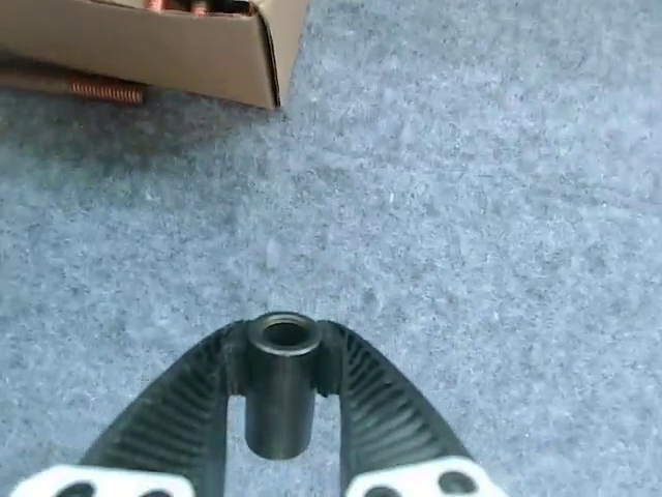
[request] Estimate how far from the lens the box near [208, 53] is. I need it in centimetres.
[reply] approximately 15.0 centimetres
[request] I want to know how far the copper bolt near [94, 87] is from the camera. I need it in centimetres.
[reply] approximately 18.6 centimetres
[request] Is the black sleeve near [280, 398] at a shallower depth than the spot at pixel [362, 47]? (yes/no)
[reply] yes
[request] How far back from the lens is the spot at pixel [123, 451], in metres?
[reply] approximately 0.079 metres
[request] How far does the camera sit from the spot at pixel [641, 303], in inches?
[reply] approximately 7.3 inches
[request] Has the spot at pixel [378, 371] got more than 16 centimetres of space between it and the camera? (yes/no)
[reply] no
